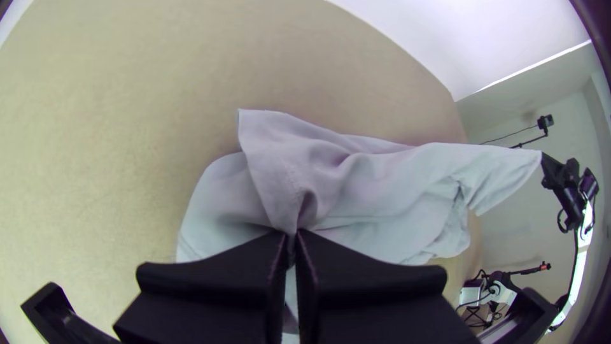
<question>Please report the distance between the lens and the surface at [151, 308]. I need it in centimetres. No need to be exact.</question>
<answer>about 3 cm</answer>
<question>What's the range from the camera to the surface at [307, 35], in centimetres? No need to be exact.</question>
<answer>about 26 cm</answer>
<question>Depth-wise, the surface at [191, 185] or the surface at [461, 84]: which comes first?</question>
<answer>the surface at [191, 185]</answer>
<question>Which is the more distant of the surface at [311, 57] and the surface at [111, 157]?</question>
<answer>the surface at [311, 57]</answer>
<question>How far apart, point to point, are the surface at [151, 308] and the surface at [111, 157], in centimetres? No need to be exact.</question>
<answer>about 14 cm</answer>
<question>distance from the surface at [252, 15] to the surface at [307, 35], in centimetres? No need to be exact.</question>
<answer>about 8 cm</answer>
<question>In this photo, does the surface at [252, 15] lie less than 50 cm from the point the shot was taken from?</question>
<answer>yep</answer>
